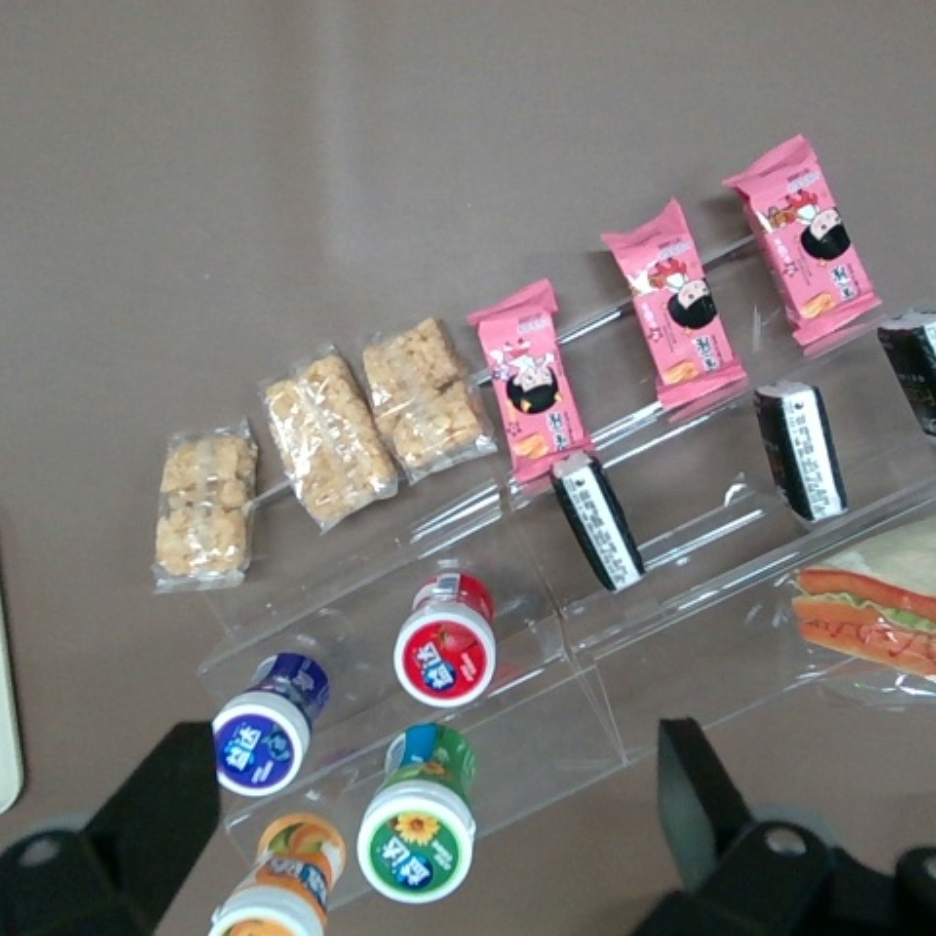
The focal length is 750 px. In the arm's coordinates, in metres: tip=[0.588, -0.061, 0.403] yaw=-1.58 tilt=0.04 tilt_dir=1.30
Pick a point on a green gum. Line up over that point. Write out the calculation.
Green gum: at (422, 833)
Going straight down, the gripper lands at: (504, 476)
Offset right in the image ≈ -0.034 m
Offset up in the image ≈ -0.140 m
Image right, in the arm's axes = (cos(yaw), sin(yaw)) = (cos(-1.58), sin(-1.58)) = (-0.009, -1.000)
Image up, in the arm's axes = (-sin(yaw), cos(yaw)) = (1.000, -0.009)
Move = offset right · image right + offset up · image up = -0.034 · (-0.009, -1.000) + (-0.140) · (1.000, -0.009) = (-0.140, 0.035) m
Target = tip + move = (0.588, -0.061) + (-0.140, 0.035) = (0.448, -0.026) m
Distance to move = √((-0.140)² + 0.035²) = 0.144 m
Lined up before moving (within 0.02 m)? 0.144 ≥ 0.02, so no
